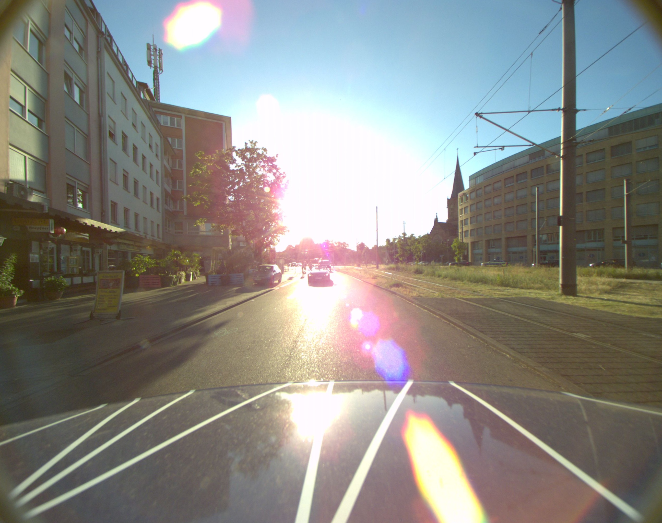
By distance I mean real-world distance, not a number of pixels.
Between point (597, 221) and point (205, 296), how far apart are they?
62.6 m

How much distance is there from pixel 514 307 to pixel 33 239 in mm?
19096

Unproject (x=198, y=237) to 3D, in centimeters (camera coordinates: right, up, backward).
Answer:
(-1887, 376, -3266)

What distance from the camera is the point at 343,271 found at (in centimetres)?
3664

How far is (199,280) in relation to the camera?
75.3 ft

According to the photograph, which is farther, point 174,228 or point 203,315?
point 174,228

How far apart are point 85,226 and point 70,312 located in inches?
219

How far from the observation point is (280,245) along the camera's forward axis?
38.6 m

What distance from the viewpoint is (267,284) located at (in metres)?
18.0

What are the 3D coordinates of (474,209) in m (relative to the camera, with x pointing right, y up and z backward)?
(39.77, 15.30, -65.13)

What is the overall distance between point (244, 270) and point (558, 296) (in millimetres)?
18282

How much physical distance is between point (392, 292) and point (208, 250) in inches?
1171

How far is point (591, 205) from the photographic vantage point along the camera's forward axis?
139 feet

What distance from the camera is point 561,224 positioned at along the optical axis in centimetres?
890

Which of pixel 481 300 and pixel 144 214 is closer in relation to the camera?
pixel 481 300

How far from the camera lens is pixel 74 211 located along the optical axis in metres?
12.5

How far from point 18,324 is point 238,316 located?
6.02 metres

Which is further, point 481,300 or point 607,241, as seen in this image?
point 607,241

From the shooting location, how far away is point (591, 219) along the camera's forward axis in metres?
42.5

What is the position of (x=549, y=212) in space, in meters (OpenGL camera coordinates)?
(44.27, 10.49, -47.37)

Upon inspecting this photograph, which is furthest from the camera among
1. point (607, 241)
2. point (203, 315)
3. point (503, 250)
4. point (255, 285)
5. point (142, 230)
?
point (503, 250)

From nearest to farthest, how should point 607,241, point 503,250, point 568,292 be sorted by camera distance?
point 568,292 < point 607,241 < point 503,250

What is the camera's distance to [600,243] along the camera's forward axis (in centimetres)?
4195
